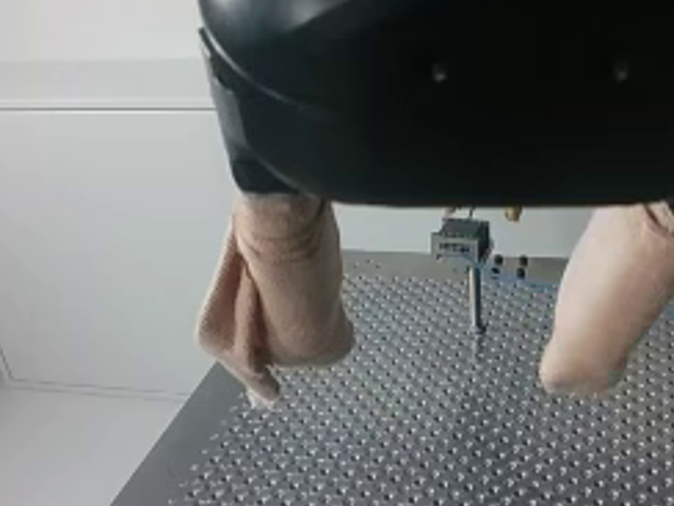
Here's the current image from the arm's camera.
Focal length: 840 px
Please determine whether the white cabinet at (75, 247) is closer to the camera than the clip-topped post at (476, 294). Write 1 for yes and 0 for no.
0
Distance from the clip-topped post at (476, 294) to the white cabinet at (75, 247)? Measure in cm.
about 115.8 cm
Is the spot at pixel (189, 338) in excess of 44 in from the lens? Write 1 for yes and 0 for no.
1
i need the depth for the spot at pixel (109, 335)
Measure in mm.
about 1874 mm
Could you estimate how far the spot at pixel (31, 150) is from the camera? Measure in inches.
about 66.0 in
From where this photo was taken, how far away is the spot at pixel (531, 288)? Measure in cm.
about 90.6 cm
